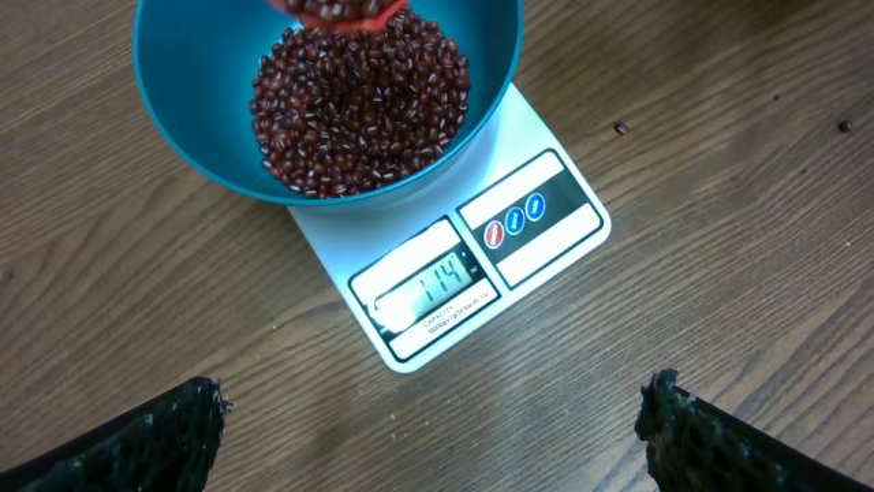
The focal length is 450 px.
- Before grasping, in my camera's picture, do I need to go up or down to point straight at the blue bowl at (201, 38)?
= up
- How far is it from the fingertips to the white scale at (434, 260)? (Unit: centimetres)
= 15.8
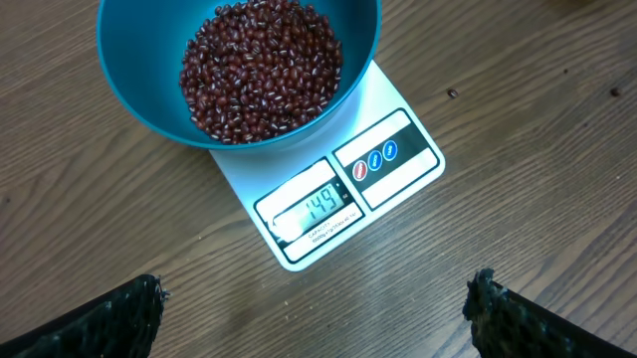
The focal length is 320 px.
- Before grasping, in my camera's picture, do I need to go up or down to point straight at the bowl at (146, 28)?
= up
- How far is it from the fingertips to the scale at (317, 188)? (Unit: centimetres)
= 15.7
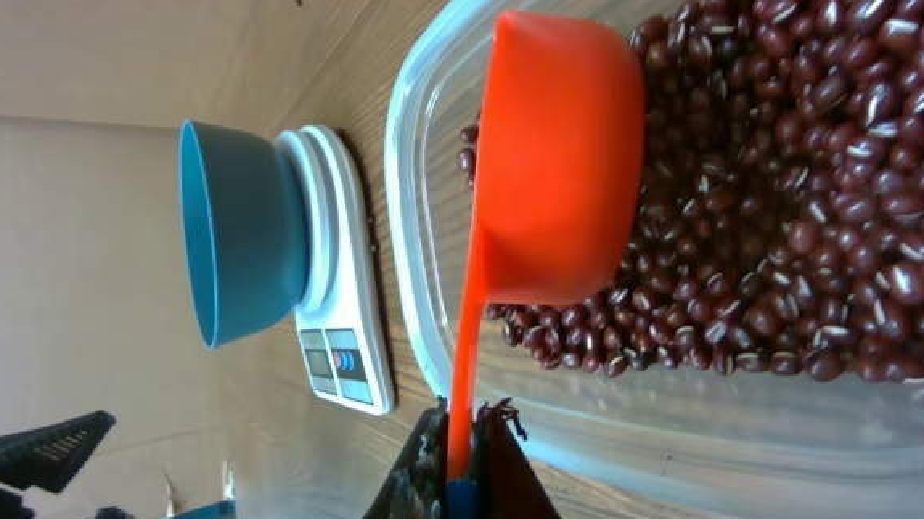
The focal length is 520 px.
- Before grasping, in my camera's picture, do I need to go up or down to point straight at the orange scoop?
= up
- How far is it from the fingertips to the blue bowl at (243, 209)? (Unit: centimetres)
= 28.0
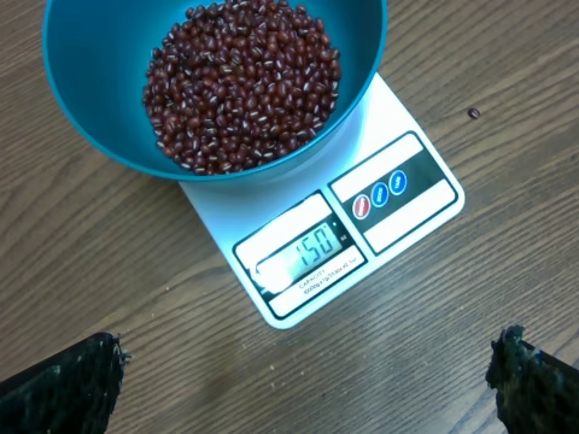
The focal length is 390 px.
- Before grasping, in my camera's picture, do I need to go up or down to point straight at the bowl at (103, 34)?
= up
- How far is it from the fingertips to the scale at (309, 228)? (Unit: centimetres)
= 15.7
